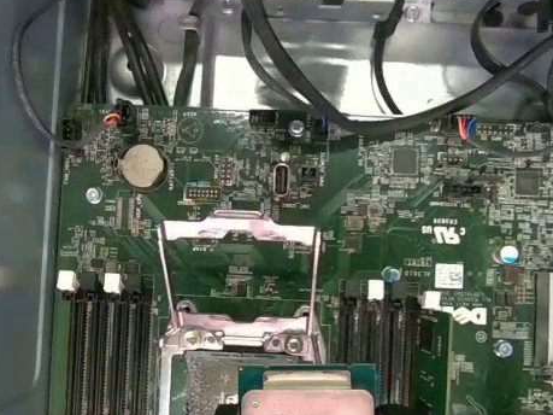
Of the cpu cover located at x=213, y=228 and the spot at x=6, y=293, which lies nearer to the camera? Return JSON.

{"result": "spot at x=6, y=293"}

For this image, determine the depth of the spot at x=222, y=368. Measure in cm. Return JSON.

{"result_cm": 21.3}

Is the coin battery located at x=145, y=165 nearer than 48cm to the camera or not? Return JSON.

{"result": true}

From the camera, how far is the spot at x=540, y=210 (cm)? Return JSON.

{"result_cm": 22.3}

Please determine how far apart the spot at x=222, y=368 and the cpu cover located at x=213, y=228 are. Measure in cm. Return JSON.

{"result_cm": 6.4}

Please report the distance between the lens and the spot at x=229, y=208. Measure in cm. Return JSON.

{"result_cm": 22.6}

